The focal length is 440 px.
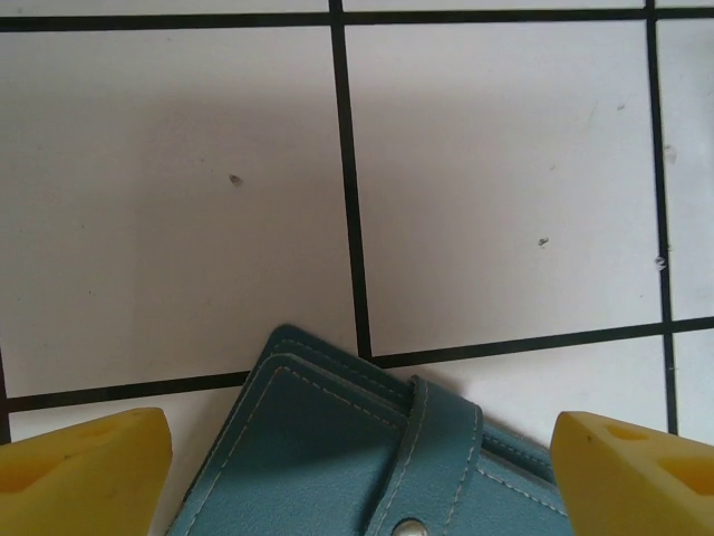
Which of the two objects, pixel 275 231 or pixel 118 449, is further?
pixel 275 231

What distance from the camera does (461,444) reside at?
11.6 cm

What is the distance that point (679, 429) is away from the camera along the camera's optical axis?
0.144 m

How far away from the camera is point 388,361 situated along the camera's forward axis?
13.1cm

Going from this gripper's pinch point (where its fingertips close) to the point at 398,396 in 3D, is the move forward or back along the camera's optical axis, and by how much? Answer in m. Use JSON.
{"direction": "forward", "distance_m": 0.030}

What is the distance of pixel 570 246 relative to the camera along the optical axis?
13.7 centimetres

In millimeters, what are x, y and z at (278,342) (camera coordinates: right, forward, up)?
(-22, 124, -20)

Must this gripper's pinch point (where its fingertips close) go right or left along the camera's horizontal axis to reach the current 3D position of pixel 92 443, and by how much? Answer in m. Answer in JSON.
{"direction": "left", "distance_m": 0.046}

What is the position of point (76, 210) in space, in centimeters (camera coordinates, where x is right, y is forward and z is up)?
(-7.5, 11.8, 1.6)

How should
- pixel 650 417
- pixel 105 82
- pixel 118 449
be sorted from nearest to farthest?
pixel 118 449, pixel 105 82, pixel 650 417

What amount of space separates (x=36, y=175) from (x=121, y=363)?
0.181 ft

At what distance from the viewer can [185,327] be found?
0.123 metres

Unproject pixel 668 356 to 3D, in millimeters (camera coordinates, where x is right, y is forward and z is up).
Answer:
(103, 143, -28)

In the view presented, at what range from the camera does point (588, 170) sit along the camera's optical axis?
0.137 meters

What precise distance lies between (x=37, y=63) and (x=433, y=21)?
4.32 inches

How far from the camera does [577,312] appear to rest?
138 millimetres

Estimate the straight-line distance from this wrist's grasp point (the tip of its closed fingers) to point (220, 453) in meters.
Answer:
0.039

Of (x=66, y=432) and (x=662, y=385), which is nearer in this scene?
(x=66, y=432)

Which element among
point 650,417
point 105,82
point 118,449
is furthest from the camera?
point 650,417

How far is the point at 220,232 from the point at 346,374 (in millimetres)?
53

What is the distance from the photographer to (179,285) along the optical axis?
0.122 metres

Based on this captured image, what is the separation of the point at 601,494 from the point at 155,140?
0.131 meters

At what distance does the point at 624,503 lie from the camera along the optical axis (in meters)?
0.070

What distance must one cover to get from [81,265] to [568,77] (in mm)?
153

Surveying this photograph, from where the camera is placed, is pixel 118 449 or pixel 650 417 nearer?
pixel 118 449

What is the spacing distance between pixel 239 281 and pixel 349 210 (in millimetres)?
37

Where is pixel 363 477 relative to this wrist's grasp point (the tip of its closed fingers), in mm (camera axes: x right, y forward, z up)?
(1, 19, -19)
